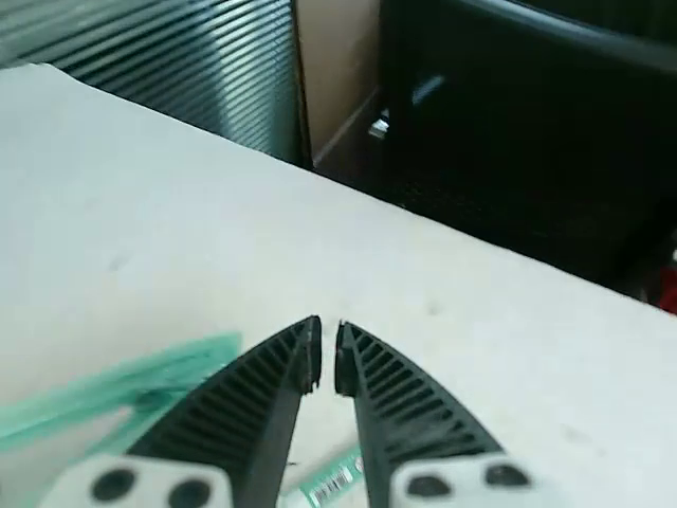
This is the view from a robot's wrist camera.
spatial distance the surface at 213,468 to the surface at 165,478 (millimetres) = 10
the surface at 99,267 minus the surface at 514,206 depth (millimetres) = -282
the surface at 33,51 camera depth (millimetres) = 660
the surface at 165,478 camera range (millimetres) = 74
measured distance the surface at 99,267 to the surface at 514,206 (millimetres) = 540
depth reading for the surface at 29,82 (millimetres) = 599
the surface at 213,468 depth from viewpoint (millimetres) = 83
